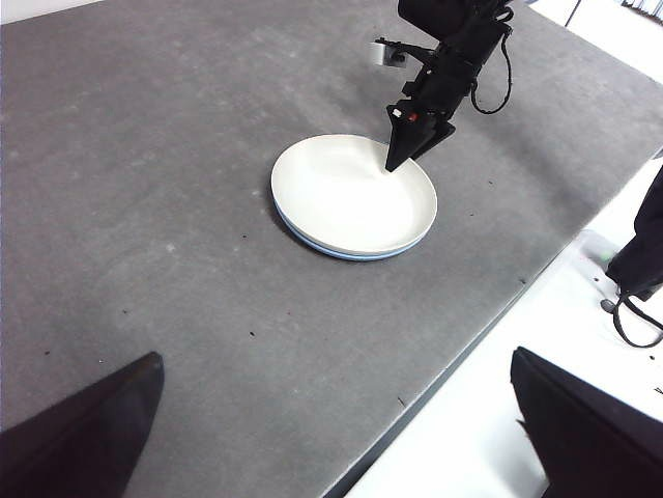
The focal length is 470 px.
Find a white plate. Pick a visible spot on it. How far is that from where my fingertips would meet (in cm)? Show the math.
Where the fingertips would meet: pixel (343, 362), depth ≈ 12.3 cm
White plate: pixel (335, 191), depth ≈ 58.4 cm
Forward = object depth - fingertip depth = 58.4 - 12.3 = 46.1 cm
Right of the fingertips ≈ -0.6 cm
Down from the fingertips ≈ -10.2 cm
Total distance = √(forward² + right² + down²) = √(46.1² + (-0.6)² + (-10.2)²) = 47.2 cm
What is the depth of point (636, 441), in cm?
7.7
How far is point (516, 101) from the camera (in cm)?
78.0
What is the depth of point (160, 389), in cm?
12.3
